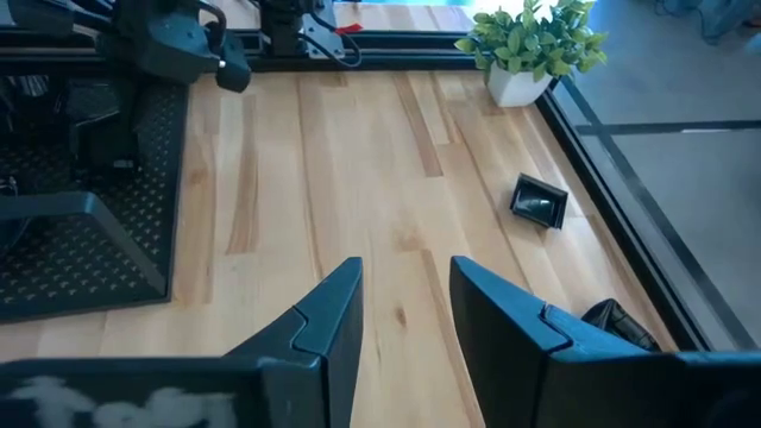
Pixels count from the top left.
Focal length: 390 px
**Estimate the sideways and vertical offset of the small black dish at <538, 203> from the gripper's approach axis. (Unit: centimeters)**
17.8cm to the right and 9.7cm down.

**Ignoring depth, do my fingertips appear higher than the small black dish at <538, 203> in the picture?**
No.

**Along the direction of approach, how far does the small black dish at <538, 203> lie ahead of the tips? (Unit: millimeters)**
Roughly 337mm.

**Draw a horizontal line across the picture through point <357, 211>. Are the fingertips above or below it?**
Below.

